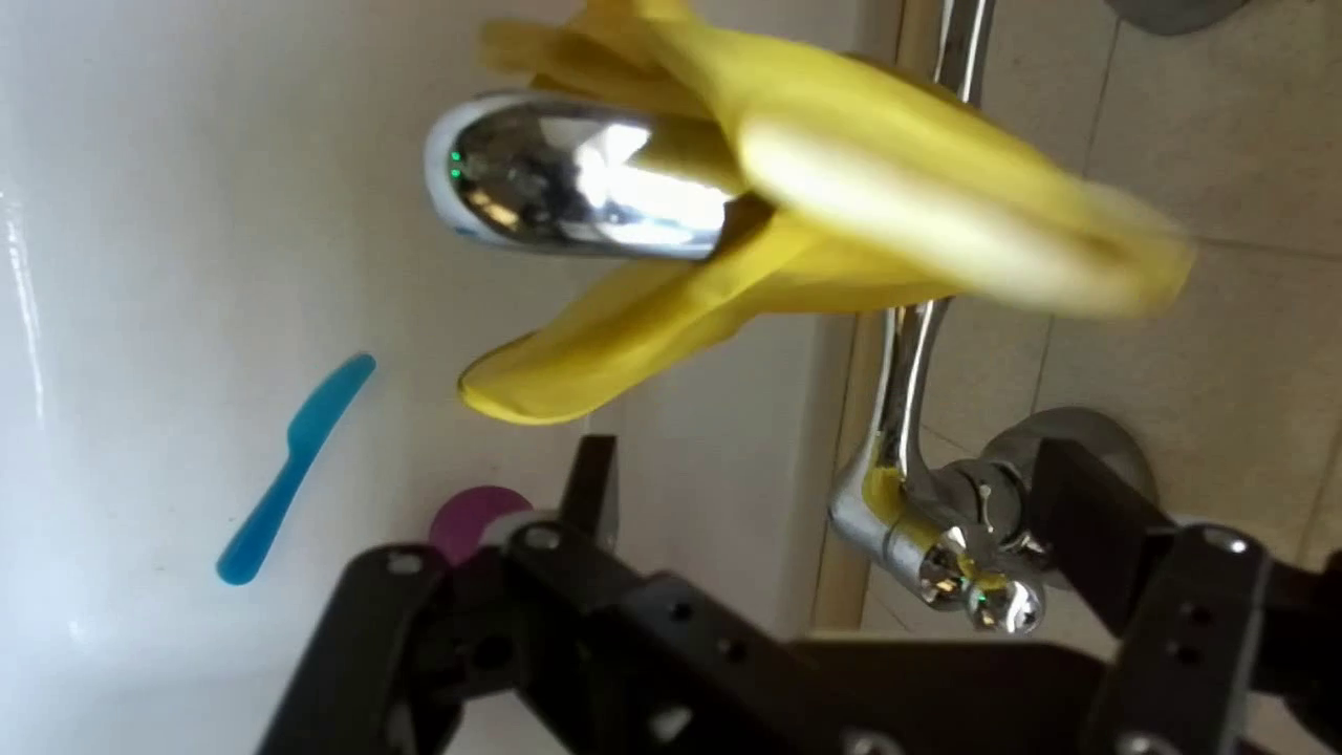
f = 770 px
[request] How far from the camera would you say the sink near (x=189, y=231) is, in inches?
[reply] 17.3 in
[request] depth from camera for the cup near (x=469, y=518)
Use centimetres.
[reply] 51.1 cm
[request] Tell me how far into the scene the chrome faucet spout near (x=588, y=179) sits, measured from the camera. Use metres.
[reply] 0.136 m
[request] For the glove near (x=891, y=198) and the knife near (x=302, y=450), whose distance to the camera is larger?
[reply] the knife
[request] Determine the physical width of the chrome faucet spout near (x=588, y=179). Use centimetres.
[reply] 2.7 cm
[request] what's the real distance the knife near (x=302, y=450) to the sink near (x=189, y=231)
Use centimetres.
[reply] 14.7 cm
